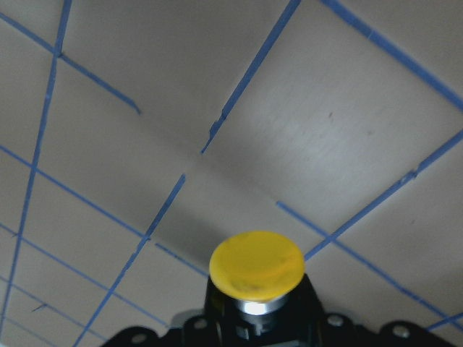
Can you estimate how wide the yellow cap actually is? -> 43 millimetres
What's the camera depth reading for the yellow cap? -> 149 millimetres
